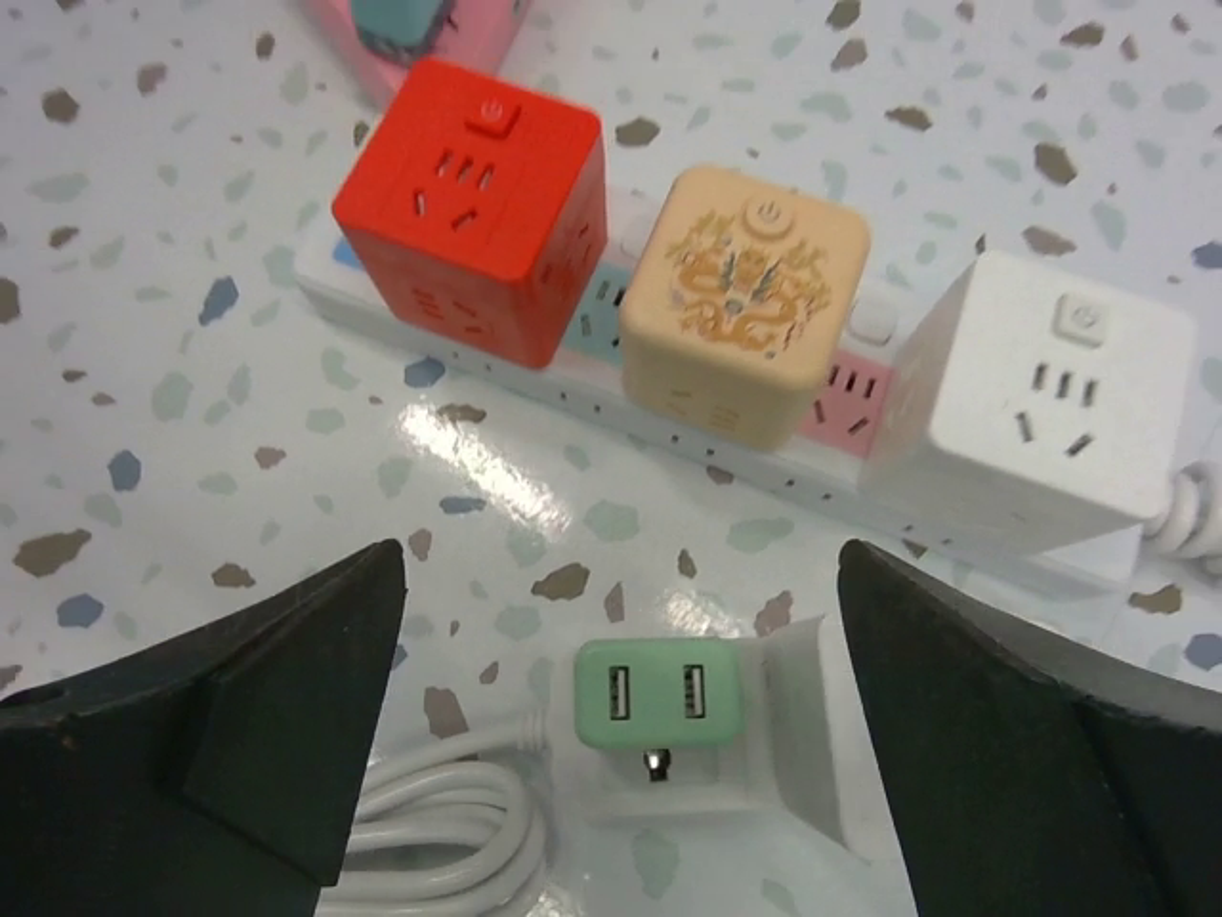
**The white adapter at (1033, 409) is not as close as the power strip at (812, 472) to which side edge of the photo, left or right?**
left

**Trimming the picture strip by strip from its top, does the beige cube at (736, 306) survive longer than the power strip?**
no

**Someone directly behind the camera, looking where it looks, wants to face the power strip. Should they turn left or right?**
right

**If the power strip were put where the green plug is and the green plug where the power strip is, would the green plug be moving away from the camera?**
yes

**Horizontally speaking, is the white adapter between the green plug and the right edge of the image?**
yes

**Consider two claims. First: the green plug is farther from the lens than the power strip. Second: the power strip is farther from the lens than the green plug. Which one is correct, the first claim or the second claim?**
the second claim

